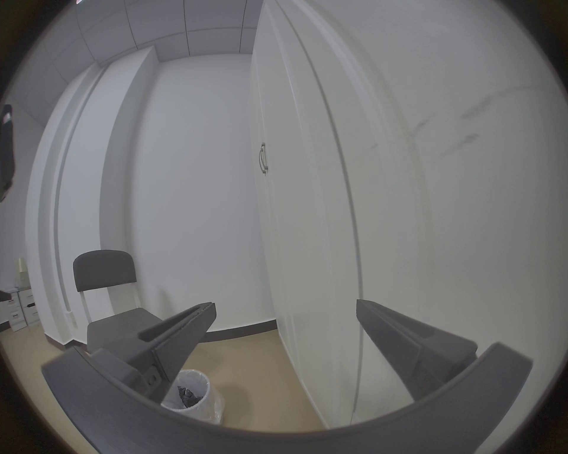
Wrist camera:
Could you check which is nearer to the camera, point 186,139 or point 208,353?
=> point 208,353
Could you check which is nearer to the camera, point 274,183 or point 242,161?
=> point 274,183
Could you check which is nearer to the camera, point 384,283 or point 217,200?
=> point 384,283
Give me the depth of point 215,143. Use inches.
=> about 41.6in
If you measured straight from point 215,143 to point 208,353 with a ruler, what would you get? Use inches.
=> about 61.7in
